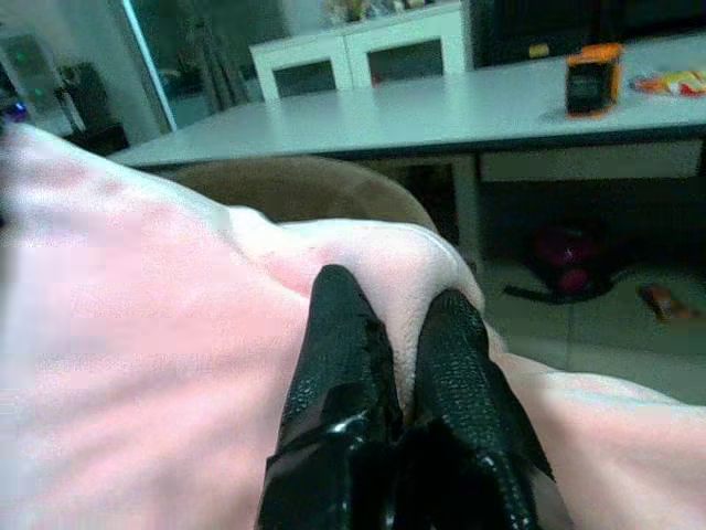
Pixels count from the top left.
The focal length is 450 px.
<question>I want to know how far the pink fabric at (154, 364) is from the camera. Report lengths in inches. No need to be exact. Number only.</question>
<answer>4</answer>
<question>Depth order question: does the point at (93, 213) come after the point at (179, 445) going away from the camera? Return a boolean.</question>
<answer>true</answer>
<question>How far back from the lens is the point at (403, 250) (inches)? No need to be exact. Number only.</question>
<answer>3</answer>
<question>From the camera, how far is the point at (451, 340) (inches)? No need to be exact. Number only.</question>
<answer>3</answer>
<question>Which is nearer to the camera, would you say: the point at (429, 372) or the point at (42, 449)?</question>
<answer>point at (429, 372)</answer>
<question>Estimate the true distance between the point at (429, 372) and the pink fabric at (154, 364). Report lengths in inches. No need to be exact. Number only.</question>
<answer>3</answer>
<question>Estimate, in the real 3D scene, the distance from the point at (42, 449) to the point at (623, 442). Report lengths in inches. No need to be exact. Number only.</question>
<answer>5</answer>
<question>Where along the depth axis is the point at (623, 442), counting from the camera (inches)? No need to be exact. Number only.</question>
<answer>4</answer>
